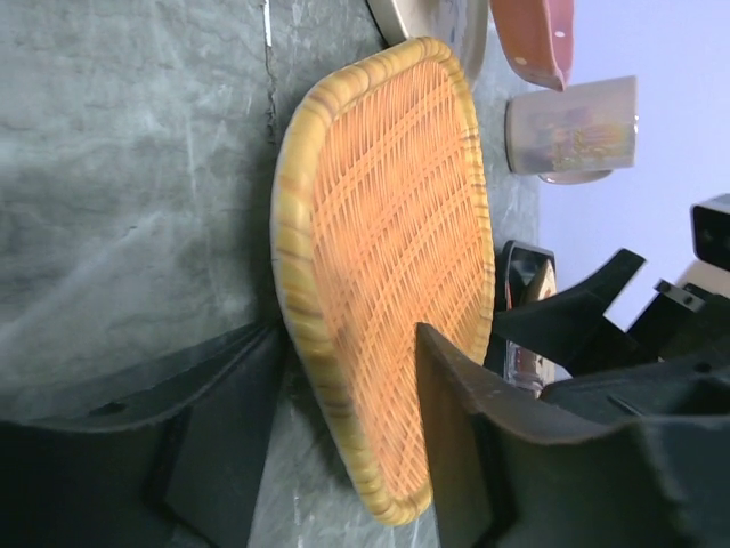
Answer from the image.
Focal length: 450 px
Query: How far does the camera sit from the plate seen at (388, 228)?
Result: approx. 197 millimetres
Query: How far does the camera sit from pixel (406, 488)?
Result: approx. 203 millimetres
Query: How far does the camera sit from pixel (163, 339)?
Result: approx. 115 millimetres
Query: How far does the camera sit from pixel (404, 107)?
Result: approx. 200 millimetres
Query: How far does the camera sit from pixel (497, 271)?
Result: approx. 366 millimetres
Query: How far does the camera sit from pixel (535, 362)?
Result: approx. 433 millimetres
